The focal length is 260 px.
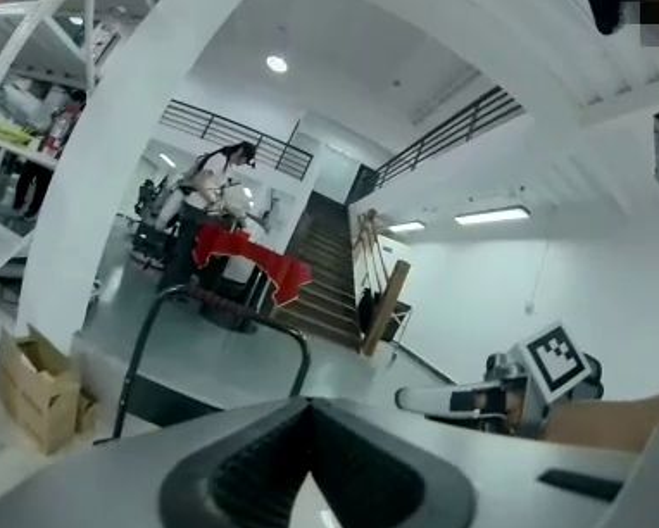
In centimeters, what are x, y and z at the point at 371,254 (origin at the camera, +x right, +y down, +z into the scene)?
(70.9, -16.0, 434.8)

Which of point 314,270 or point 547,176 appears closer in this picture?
point 547,176

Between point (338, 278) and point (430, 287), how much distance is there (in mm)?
1672

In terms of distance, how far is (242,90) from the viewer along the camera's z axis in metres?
6.488

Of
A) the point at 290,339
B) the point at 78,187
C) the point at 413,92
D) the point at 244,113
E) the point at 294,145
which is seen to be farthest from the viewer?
the point at 294,145

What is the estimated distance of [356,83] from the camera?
5734mm

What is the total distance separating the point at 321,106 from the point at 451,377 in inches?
268.30

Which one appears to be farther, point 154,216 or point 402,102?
point 402,102

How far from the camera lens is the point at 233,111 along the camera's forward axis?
254.62 inches

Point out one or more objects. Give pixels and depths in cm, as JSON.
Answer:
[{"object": "cart handle", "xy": [221, 304], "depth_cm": 72.8}]

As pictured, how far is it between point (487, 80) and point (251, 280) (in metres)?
5.834

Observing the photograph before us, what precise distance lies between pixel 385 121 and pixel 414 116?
77.2 cm

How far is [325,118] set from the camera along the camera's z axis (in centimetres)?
738.0

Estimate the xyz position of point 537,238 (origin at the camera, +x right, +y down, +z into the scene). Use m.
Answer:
(2.585, -0.322, 2.800)

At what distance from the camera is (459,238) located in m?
4.229

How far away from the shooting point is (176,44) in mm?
855

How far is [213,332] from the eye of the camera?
1.878 meters

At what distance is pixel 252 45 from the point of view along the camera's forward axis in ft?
17.052
